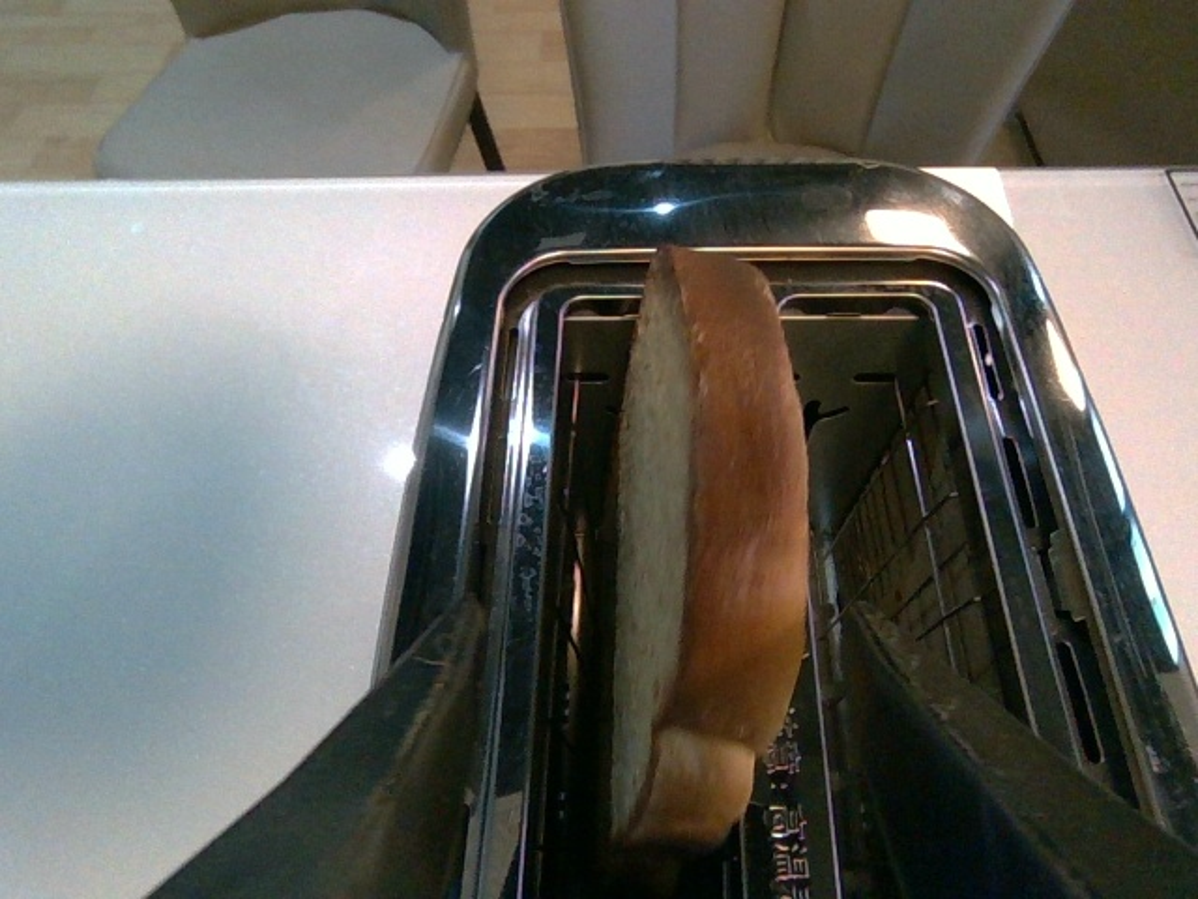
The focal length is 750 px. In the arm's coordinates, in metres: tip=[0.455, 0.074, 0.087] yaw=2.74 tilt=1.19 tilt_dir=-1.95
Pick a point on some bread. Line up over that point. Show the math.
Bread: pixel (712, 525)
Where the gripper would land: (657, 630)
Gap right in the picture ≈ 0.008 m
Gap up in the picture ≈ 0.012 m
Picture right, in the arm's axes = (cos(yaw), sin(yaw)) = (cos(2.74), sin(2.74)) = (-0.920, 0.391)
Picture up, in the arm's axes = (-sin(yaw), cos(yaw)) = (-0.391, -0.920)
Move = gap right × picture right + gap up × picture up = 0.008 × (-0.920, 0.391) + 0.012 × (-0.391, -0.920) = (-0.012, -0.008) m
New position = tip + move = (0.455, 0.074) + (-0.012, -0.008) = (0.443, 0.066) m
Length of the move = √((-0.012)² + (-0.008)²) = 0.014 m
Lined up before moving (within 0.02 m)? 0.014 < 0.02, so yes
